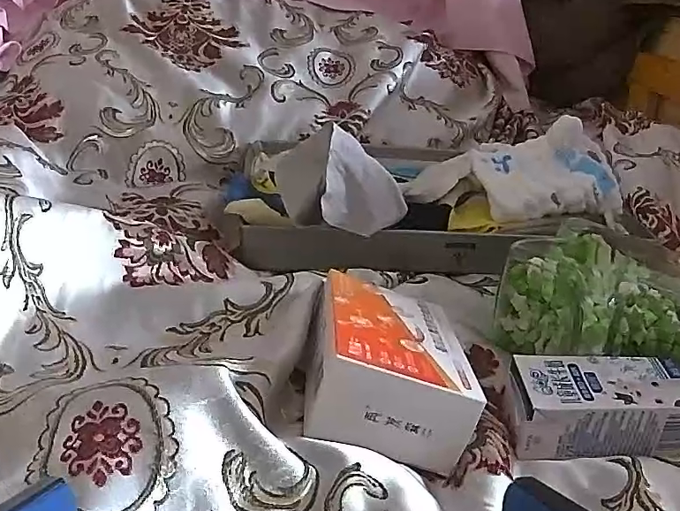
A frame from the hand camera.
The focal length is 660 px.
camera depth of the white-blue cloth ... 51.3 cm.
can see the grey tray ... Yes.
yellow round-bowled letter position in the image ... No yellow round-bowled letter in this image.
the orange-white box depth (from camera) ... 30.0 cm.
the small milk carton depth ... 33.1 cm.
